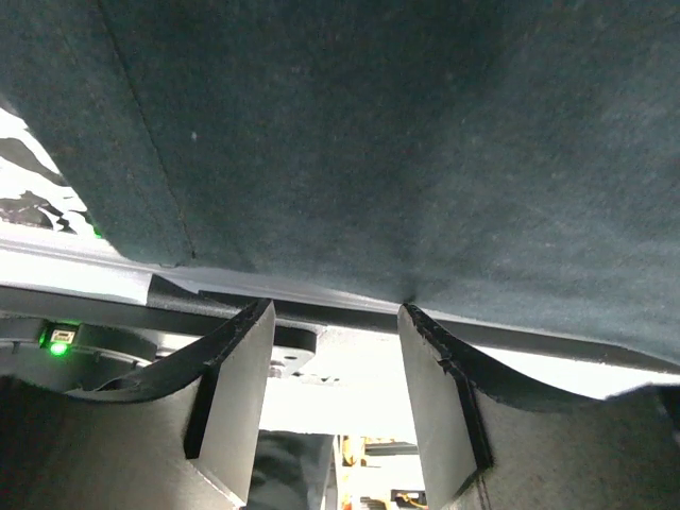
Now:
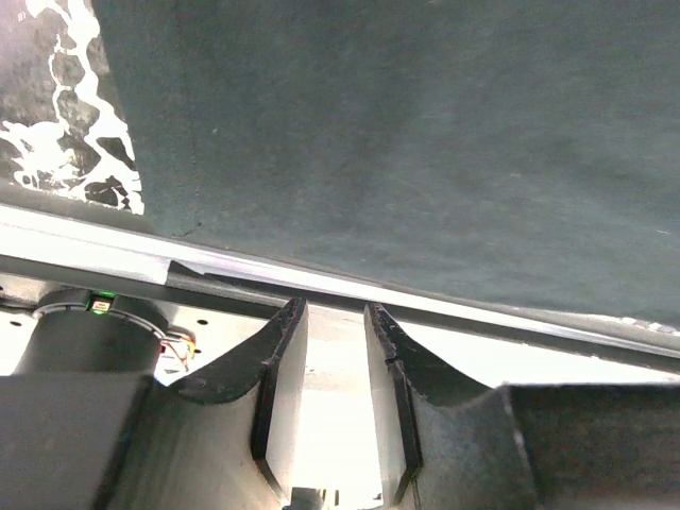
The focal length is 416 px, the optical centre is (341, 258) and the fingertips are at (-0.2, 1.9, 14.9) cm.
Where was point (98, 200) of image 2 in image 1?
[22, 220]
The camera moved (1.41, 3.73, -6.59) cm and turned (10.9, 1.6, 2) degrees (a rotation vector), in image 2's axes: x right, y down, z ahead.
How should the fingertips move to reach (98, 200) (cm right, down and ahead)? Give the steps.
Same point in image 1: (22, 220)
Lens distortion: small
Without the rotation = (22, 220) rotated by (-10.9, -1.6, -2) degrees = (2, 311)
Parallax in y = 311 - 200 = 111 px
Pixels from centre = 311 - 258 = 53 px
Depth = (focal length × move down - pixels from centre × move ahead) / parallax = (416 × 3.73 - 53 × (-6.59)) / 111 = (1551.68 - (-349.27)) / 111 = 1900.95 / 111 = 17.1 cm
Right of the camera = (x - centre x) × depth / focal length = (98 - 341) × 17.1 / 416 = -10.0 cm
Down from the camera = (y - centre y) × depth / focal length = (200 - 258) × 17.1 / 416 = -2.4 cm
Offset = (right, down, depth) - fingertips = (-10.0, -2.4, 17.1) - (-0.2, 1.9, 14.9) = (-9.8, -4.3, 2.2) cm
Between the fingers? no
